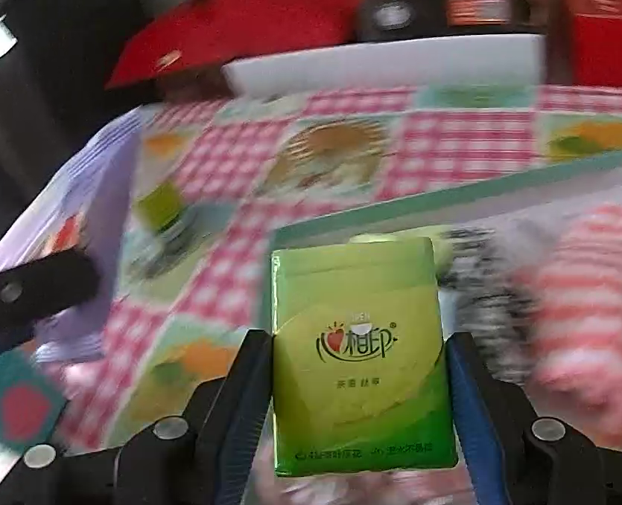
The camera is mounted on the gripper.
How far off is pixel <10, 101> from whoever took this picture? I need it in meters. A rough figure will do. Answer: Along the camera's viewing axis, pixel <10, 101> is 0.86 meters out.
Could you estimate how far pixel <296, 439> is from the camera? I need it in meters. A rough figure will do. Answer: Along the camera's viewing axis, pixel <296, 439> is 0.11 meters out.
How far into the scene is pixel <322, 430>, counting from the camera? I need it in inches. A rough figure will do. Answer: Looking through the camera, pixel <322, 430> is about 4 inches away.
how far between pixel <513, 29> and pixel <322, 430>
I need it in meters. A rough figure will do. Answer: The direct distance between pixel <513, 29> and pixel <322, 430> works out to 0.47 meters.
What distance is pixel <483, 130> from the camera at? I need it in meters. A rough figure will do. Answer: The range from the camera to pixel <483, 130> is 0.37 meters.
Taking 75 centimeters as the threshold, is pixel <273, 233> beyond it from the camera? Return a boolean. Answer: false
